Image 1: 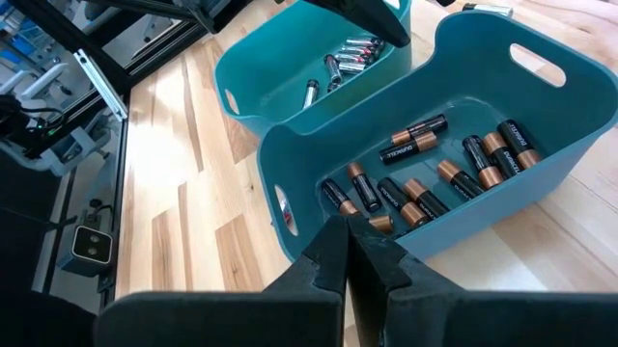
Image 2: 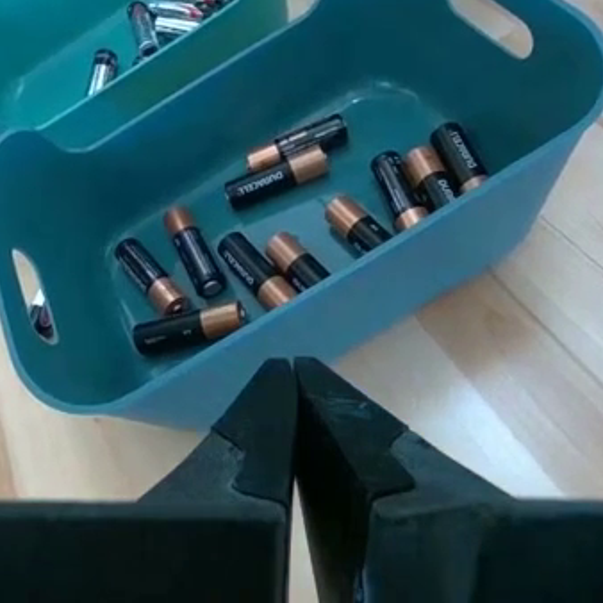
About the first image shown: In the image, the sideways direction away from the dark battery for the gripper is left.
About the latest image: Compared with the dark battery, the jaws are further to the right in the image.
